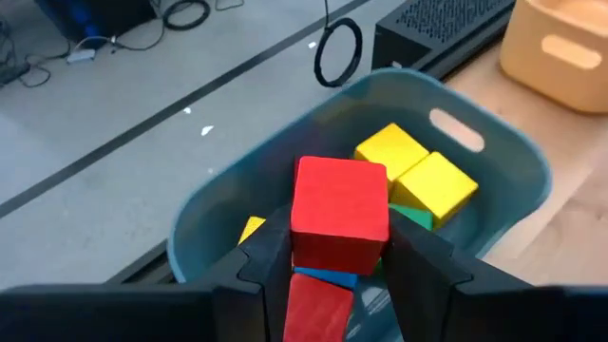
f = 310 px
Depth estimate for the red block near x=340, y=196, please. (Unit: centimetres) 9.8
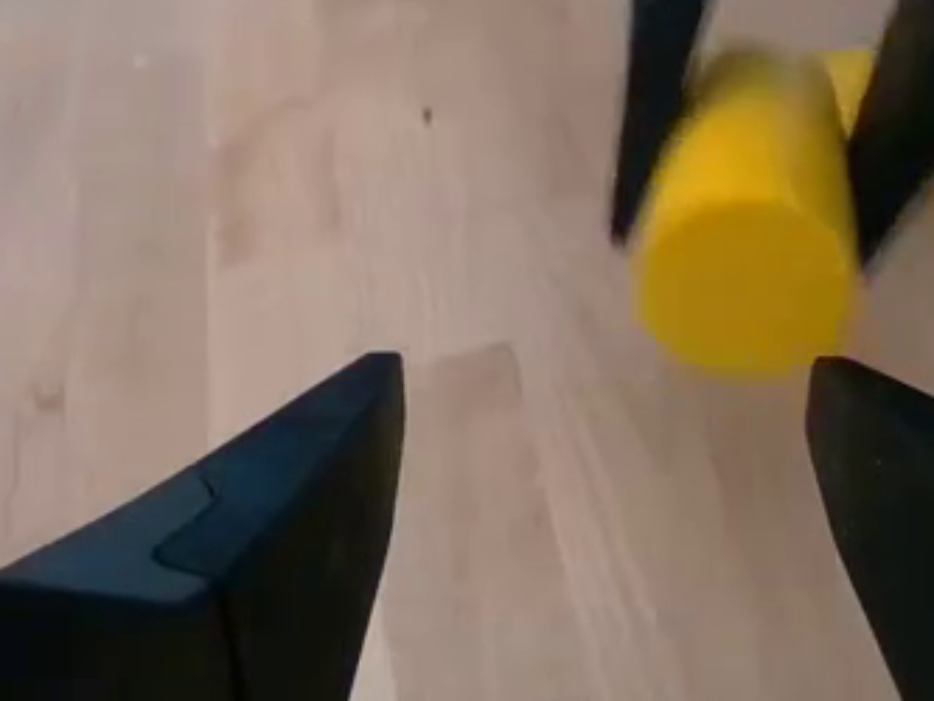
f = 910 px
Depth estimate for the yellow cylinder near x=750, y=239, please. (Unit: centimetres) 11.5
